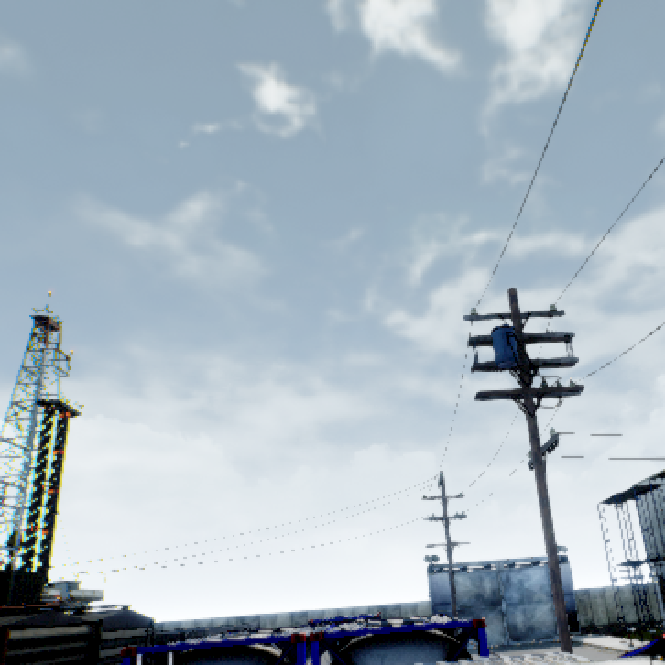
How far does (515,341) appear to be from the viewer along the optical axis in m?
12.2

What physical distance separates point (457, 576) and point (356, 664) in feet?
129

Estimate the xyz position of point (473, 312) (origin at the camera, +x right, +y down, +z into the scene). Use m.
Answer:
(3.29, -0.44, 13.20)

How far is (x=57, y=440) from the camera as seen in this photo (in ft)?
215

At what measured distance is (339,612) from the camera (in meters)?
44.5

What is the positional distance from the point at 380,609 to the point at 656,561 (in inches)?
837

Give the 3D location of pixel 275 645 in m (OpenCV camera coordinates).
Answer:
(-0.95, 5.51, 10.03)

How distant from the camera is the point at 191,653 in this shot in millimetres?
9782

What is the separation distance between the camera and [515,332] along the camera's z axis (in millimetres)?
12753

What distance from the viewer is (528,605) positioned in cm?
4315

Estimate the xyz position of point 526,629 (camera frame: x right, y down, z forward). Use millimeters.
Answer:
(15272, 23270, 42360)

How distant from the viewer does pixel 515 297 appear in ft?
43.0

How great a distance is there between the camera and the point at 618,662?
2.77 m

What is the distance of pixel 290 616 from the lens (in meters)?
44.8
